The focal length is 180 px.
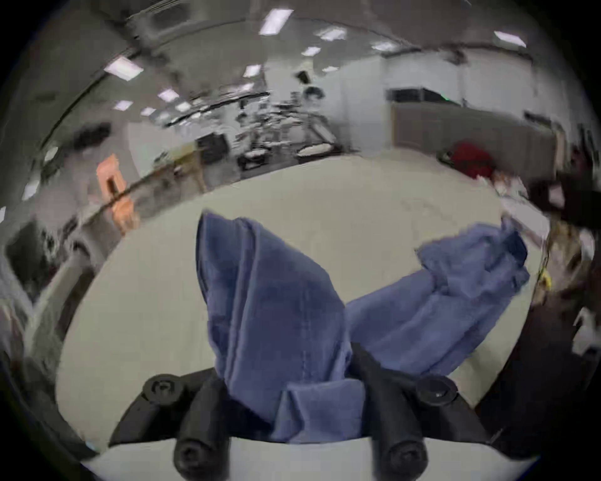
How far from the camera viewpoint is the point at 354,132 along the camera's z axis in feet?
9.141

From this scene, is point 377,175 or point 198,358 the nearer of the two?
point 198,358

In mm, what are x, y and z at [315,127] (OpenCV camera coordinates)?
(209, -1624, 2207)

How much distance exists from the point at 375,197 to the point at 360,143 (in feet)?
9.621

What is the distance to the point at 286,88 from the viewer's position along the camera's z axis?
4150 millimetres

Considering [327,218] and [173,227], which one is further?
[173,227]

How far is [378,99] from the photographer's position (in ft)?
6.429

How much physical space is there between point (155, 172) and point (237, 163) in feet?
7.231

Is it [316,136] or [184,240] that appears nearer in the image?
[184,240]

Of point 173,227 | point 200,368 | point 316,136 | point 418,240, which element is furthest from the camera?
point 316,136

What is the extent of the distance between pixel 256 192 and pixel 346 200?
39.8 cm

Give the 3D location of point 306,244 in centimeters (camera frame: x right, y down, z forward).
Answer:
(1.2, 0.6, 36.4)

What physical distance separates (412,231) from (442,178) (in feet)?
1.679

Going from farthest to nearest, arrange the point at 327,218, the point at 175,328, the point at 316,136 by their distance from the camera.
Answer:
the point at 316,136, the point at 327,218, the point at 175,328

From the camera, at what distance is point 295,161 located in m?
2.437

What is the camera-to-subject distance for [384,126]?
2.161 meters

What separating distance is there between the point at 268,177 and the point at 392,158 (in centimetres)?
76.6

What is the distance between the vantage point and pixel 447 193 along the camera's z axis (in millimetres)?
473

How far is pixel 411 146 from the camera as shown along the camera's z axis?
91.9 cm

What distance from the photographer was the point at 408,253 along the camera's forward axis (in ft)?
0.958

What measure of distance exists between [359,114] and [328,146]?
1.009 metres

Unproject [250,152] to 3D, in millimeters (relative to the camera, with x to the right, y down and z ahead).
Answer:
(-1047, -1841, 3312)

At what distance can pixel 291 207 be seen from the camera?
20.88 inches
